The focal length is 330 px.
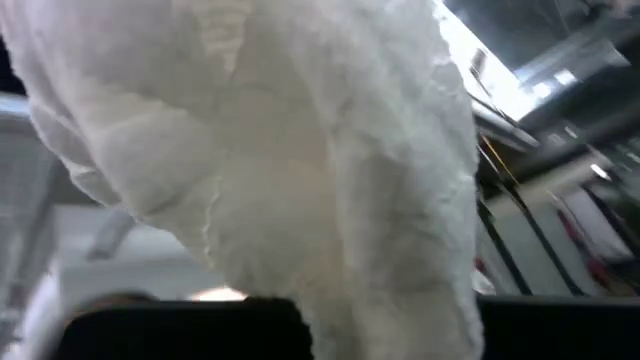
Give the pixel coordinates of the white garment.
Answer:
(300, 171)

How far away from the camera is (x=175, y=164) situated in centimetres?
7.9

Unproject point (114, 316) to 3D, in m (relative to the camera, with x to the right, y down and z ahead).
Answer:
(-0.022, 0.015, 0.034)

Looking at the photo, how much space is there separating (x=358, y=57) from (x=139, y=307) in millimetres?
55

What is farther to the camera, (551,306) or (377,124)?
(377,124)

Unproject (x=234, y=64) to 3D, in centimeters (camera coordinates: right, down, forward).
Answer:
(-1.9, -2.6, 7.2)

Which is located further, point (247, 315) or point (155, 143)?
point (155, 143)

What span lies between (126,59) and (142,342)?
69 mm

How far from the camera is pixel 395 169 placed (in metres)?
0.064

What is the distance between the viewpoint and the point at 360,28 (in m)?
0.065

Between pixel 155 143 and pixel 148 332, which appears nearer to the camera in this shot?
pixel 148 332

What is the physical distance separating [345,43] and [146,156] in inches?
2.14

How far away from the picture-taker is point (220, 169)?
7.7cm

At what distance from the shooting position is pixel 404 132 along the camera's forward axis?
0.212ft

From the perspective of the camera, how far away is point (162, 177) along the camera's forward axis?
8.0 centimetres

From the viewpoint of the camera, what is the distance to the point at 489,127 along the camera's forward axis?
6.926 ft

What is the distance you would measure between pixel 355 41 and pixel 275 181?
0.034 m

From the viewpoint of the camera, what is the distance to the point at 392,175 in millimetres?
64
